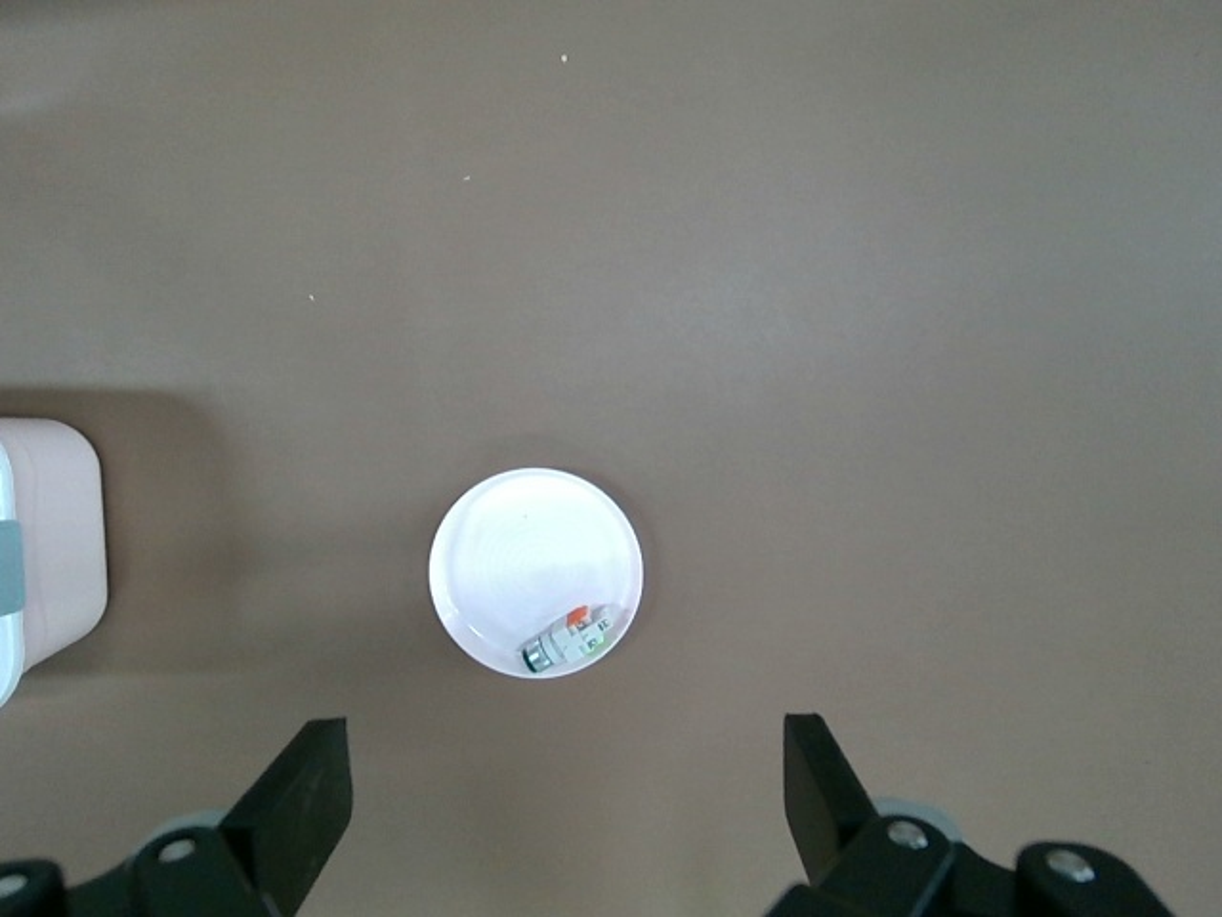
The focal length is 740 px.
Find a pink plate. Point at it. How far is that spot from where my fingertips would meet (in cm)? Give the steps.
Where the fingertips would meet: at (566, 730), depth ≈ 16.4 cm
Pink plate: at (516, 543), depth ≈ 64.4 cm
Forward = object depth − fingertip depth = 64.4 − 16.4 = 48.0 cm
Right of the fingertips ≈ -7.5 cm
Down from the fingertips ≈ 1.2 cm
Distance = √(forward² + right² + down²) = √(48.0² + (-7.5)² + 1.2²) = 48.6 cm
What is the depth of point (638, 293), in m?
0.630
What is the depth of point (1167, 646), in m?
0.657
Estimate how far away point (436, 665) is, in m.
0.659
